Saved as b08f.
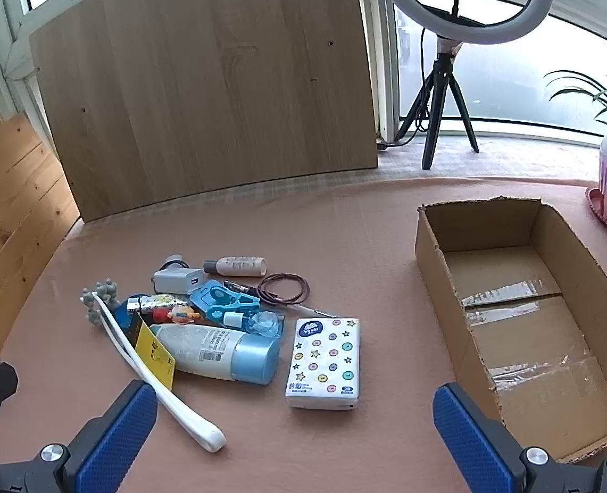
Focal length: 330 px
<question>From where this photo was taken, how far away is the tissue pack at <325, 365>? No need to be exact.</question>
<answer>24 cm</answer>
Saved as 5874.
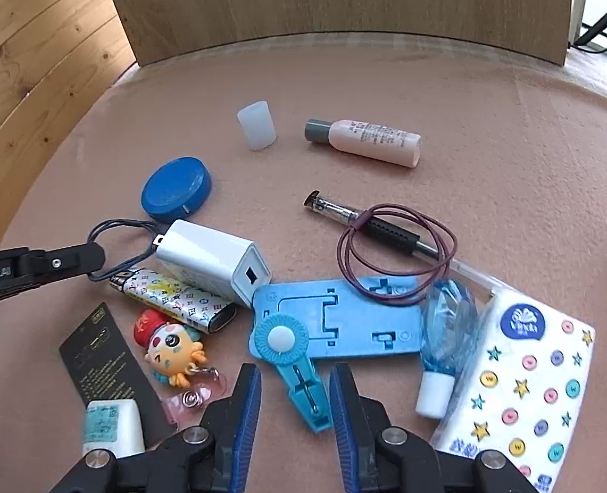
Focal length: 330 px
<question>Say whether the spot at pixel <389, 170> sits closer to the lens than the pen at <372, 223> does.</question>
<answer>nope</answer>
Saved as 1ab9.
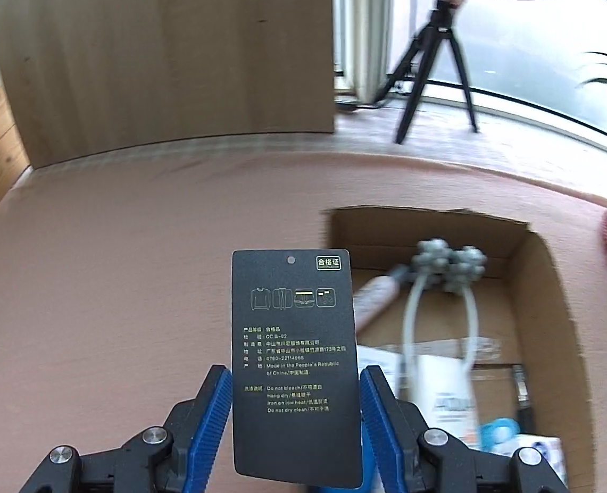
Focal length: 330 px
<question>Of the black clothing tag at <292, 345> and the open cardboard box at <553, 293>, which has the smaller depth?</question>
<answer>the black clothing tag</answer>
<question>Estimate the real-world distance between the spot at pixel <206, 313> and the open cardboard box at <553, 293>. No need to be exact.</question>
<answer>27 cm</answer>
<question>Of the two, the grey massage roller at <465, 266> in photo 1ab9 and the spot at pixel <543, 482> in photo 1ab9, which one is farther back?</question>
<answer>the grey massage roller at <465, 266> in photo 1ab9</answer>
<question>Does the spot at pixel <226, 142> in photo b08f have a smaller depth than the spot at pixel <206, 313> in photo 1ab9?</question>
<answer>nope</answer>
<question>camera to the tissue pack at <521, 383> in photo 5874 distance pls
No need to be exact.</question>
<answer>9 cm</answer>
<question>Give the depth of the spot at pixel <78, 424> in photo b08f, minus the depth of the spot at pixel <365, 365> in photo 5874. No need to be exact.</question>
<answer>10 cm</answer>
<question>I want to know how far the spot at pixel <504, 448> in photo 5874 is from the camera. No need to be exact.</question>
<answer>8 cm</answer>
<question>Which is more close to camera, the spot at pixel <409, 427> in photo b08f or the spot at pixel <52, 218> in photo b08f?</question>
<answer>the spot at pixel <409, 427> in photo b08f</answer>
